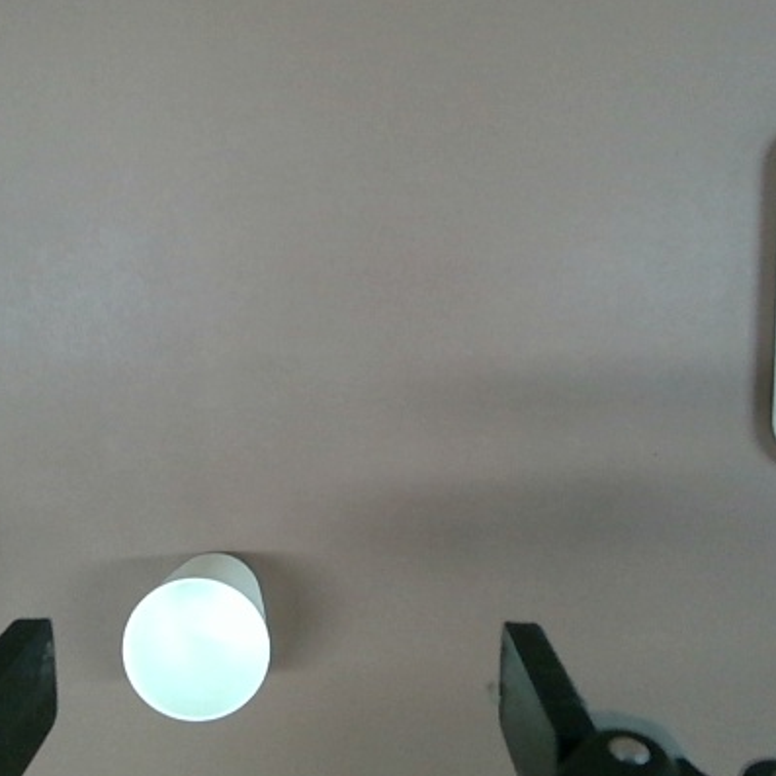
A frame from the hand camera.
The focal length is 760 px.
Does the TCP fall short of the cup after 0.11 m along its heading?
yes
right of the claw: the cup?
no
